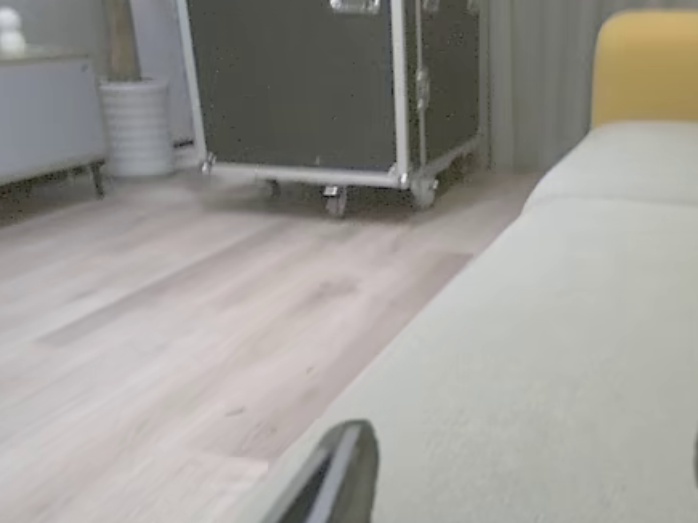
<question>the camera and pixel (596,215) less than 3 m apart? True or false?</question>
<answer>true</answer>
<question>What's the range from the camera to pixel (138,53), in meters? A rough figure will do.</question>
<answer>3.4 m</answer>
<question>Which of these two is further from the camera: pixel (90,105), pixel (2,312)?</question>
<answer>pixel (90,105)</answer>
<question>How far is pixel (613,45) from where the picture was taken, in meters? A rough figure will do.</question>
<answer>2.5 m</answer>
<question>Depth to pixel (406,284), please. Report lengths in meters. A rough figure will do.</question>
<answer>2.1 m</answer>
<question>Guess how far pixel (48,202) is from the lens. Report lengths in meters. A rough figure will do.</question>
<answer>3.1 m</answer>
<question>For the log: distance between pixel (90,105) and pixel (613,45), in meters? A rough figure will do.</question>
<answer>1.7 m</answer>
